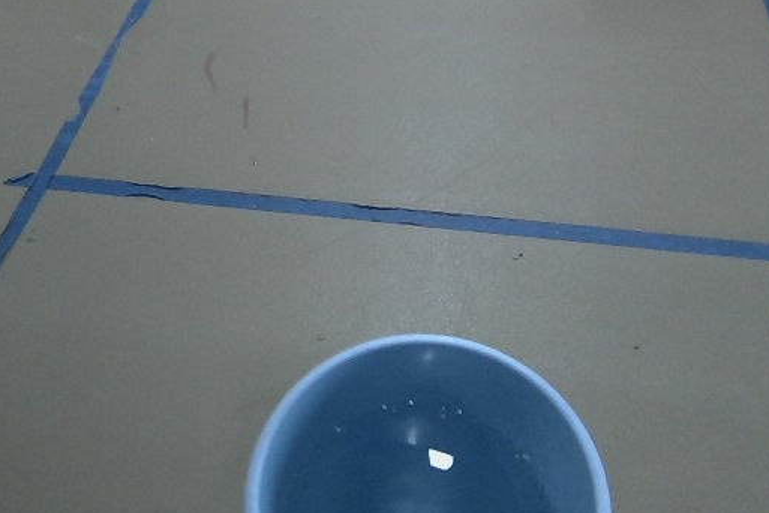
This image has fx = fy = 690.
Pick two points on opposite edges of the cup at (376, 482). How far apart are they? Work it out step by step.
Physical size ≈ 7.9 cm
Endpoints: (248, 482), (606, 482)
Size in pixels = 606 − 248 = 358 px
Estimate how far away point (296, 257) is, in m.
0.322
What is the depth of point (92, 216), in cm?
33.8
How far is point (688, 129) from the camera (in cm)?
37.1
